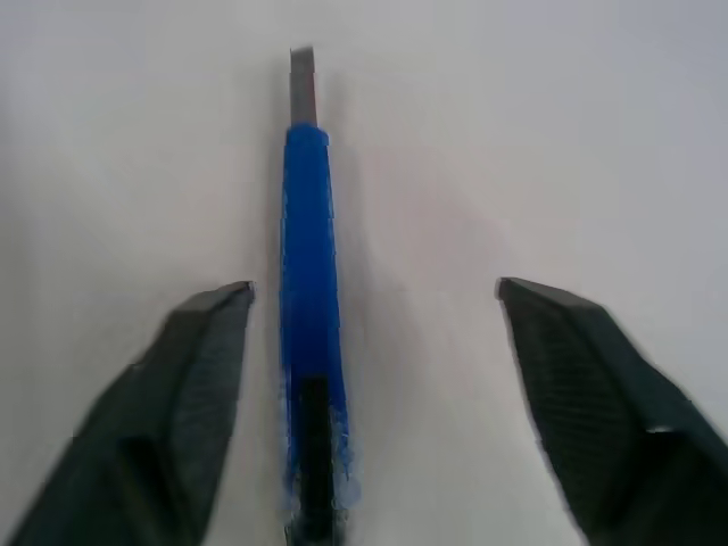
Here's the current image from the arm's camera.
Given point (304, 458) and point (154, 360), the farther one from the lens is point (304, 458).
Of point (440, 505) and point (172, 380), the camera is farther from point (440, 505).
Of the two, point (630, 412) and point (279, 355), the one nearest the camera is point (630, 412).
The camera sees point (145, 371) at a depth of 2.5 inches.
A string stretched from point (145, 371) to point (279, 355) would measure 2.1 inches.
